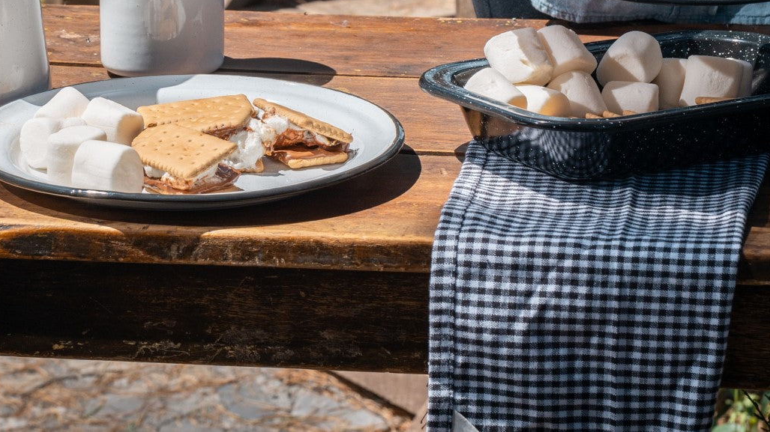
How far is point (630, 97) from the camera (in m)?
1.435
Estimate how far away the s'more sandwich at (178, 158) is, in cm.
140.1
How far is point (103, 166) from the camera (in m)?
1.386
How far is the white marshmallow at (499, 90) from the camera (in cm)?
143.1
